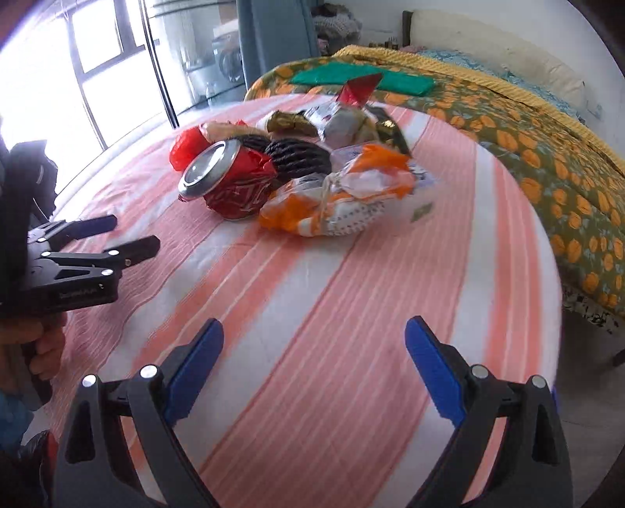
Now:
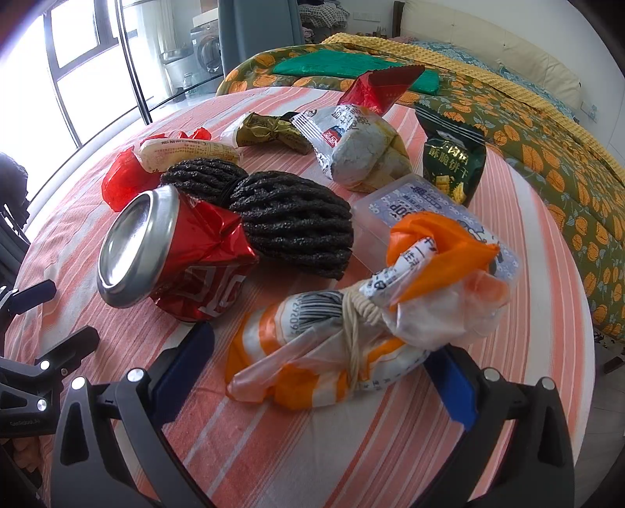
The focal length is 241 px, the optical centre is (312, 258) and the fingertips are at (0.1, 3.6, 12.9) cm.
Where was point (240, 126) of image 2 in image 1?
[269, 118]
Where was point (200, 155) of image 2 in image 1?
[244, 133]
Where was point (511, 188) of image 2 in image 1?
[470, 156]
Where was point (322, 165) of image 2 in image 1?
[320, 137]
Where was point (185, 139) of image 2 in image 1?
[233, 124]
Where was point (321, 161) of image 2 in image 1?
[320, 135]
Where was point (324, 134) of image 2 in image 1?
[322, 119]
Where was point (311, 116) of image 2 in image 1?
[315, 110]
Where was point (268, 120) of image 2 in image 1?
[289, 115]
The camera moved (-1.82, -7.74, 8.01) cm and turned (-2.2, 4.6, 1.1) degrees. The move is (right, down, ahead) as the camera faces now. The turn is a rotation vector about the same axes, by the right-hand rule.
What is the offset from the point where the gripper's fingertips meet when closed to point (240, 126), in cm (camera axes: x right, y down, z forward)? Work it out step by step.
Match in image 1: (269, 118)
Lens distortion: too large to triangulate
Depth ~ 18.5 cm
Right of the camera ~ -6.4 cm
Down from the camera ~ -11.9 cm
From the fingertips = (right, down, depth) - fingertips = (-6.4, -11.9, 18.5) - (0.1, 3.6, 12.9) = (-6.5, -15.5, 5.6) cm
Is that point where the fingertips would close? no
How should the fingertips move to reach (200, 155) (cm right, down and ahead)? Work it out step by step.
Match in image 1: (244, 133)
Lens distortion: too large to triangulate
Depth ~ 16.2 cm
Right of the camera ~ -8.7 cm
Down from the camera ~ -8.1 cm
From the fingertips = (right, down, depth) - fingertips = (-8.7, -8.1, 16.2) - (0.1, 3.6, 12.9) = (-8.8, -11.7, 3.3) cm
Is that point where the fingertips would close? no
